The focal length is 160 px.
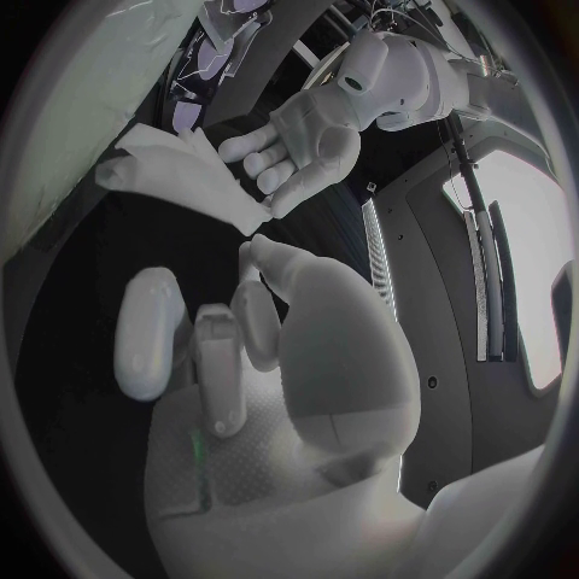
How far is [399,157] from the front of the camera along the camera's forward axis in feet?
5.73

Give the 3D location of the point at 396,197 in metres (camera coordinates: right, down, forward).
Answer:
(1.601, -1.063, 1.876)

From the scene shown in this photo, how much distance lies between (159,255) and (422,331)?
5.859ft

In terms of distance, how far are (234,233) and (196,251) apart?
0.18 metres

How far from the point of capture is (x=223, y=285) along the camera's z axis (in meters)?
0.57

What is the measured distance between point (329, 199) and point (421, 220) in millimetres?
1120

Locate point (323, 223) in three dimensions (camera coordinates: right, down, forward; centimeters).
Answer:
(33.3, -45.0, 132.4)

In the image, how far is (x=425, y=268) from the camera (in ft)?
4.13

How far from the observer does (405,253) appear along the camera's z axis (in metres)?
1.52

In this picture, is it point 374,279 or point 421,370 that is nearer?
point 421,370

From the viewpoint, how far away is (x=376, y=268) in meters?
1.82

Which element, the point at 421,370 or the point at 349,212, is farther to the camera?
the point at 349,212

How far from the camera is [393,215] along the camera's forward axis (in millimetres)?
1838

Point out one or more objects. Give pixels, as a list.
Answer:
- folded white sheet face mask [181,175]

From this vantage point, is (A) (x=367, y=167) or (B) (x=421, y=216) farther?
(A) (x=367, y=167)

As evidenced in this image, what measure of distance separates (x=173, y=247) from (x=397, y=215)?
2.39 metres

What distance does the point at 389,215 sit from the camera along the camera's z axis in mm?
1920

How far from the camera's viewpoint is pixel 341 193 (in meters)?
1.94
